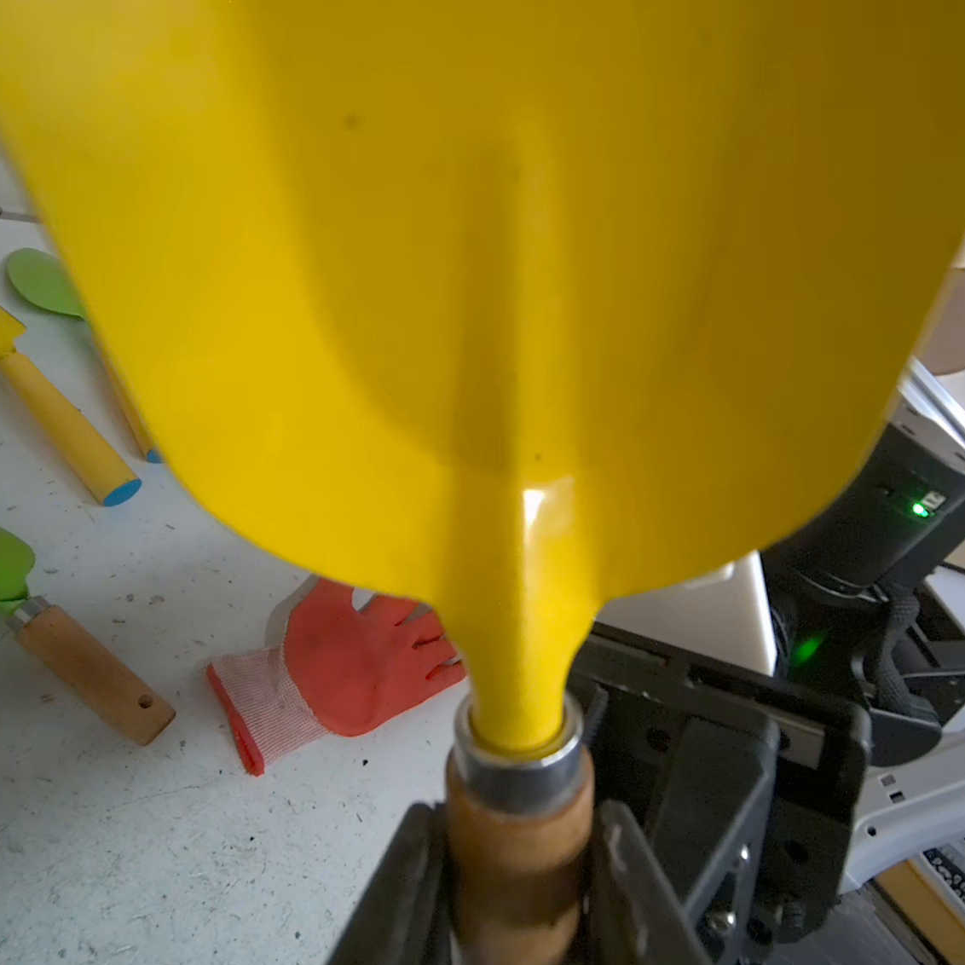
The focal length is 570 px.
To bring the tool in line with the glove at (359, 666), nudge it left.
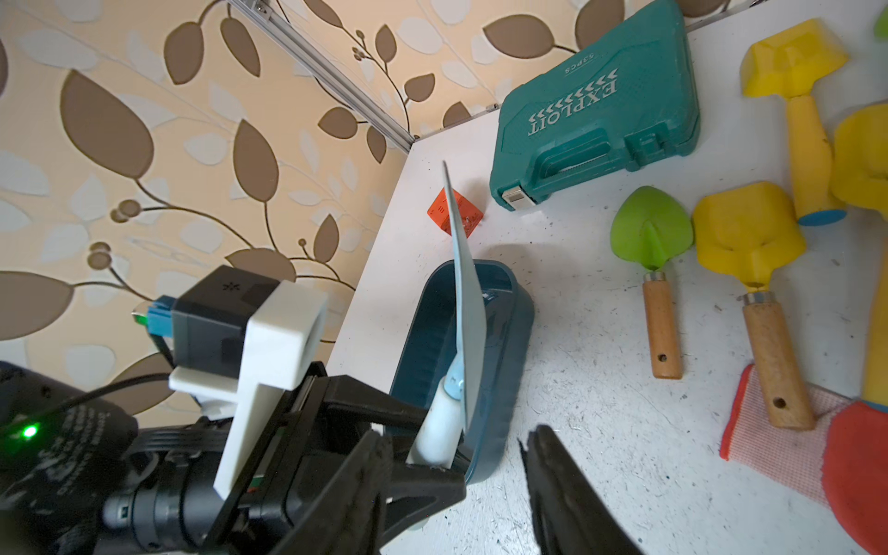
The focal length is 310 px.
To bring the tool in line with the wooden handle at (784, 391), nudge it right.
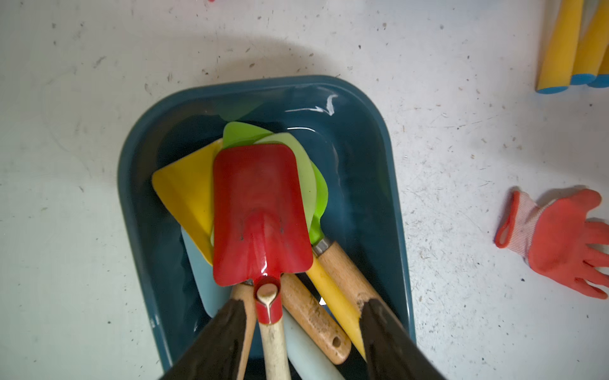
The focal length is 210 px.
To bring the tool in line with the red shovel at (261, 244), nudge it left.
